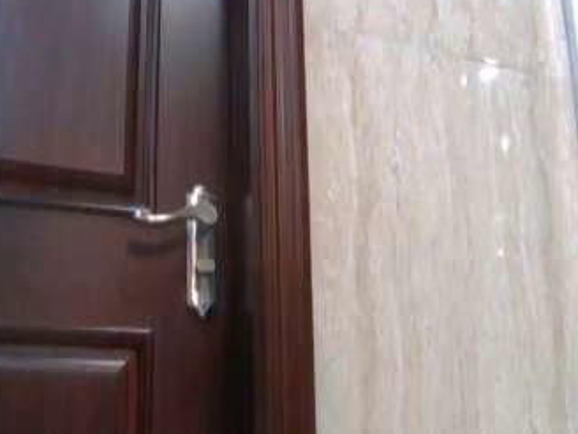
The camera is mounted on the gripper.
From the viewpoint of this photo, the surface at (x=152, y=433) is 75.1 centimeters away.
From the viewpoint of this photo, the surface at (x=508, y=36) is 103.6 centimeters away.
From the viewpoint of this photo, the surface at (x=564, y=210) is 99.0 centimeters away.
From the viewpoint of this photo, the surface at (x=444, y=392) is 82.2 centimeters away.
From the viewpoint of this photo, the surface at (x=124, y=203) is 81.2 centimeters away.
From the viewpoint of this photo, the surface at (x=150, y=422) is 75.3 centimeters away.
